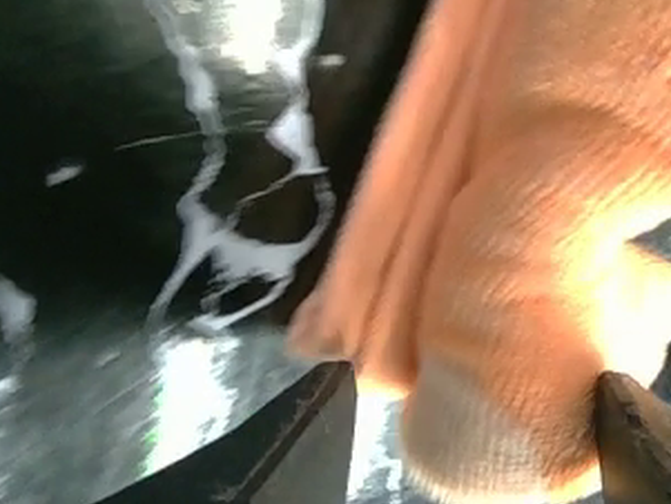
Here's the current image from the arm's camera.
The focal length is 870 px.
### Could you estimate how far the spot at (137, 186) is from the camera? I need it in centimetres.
12.1 centimetres

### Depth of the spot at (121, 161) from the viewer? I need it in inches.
4.6 inches

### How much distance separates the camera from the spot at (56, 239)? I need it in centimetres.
11.9 centimetres

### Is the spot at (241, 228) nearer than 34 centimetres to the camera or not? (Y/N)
Y

